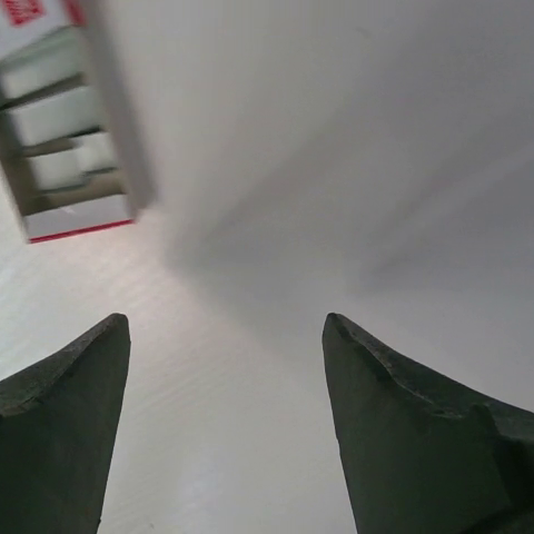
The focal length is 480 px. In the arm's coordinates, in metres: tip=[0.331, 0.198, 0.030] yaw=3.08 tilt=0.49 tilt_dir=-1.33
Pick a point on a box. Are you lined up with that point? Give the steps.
Box: at (31, 56)
Going straight down, the gripper lands at: (235, 290)
Gap right in the image ~ -0.063 m
Gap up in the image ~ 0.076 m
Image right, in the arm's axes = (cos(yaw), sin(yaw)) = (cos(3.08), sin(3.08)) = (-0.998, 0.062)
Image up, in the arm's axes = (-sin(yaw), cos(yaw)) = (-0.062, -0.998)
Move = gap right * image right + gap up * image up = -0.063 * (-0.998, 0.062) + 0.076 * (-0.062, -0.998) = (0.058, -0.080) m
New position = tip + move = (0.331, 0.198) + (0.058, -0.080) = (0.389, 0.118) m
Distance to move = sqrt(0.058**2 + (-0.080)**2) = 0.099 m
Lined up (within 0.02 m)? 0.099 >= 0.02, so no
